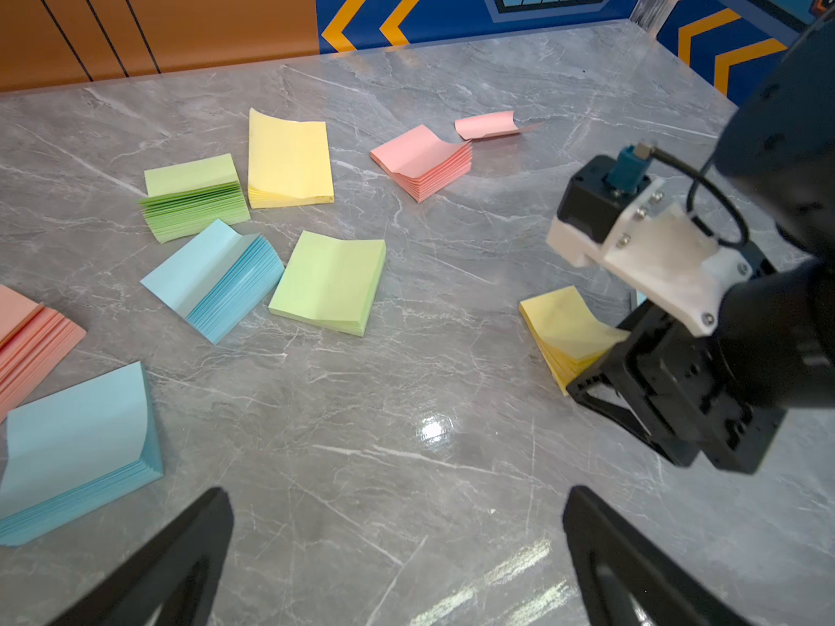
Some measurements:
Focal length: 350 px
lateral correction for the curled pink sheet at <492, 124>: right
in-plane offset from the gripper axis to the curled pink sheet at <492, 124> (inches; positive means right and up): (4.2, 3.2)
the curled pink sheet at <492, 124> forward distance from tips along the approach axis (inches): 15.4
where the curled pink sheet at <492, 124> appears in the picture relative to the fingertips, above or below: above
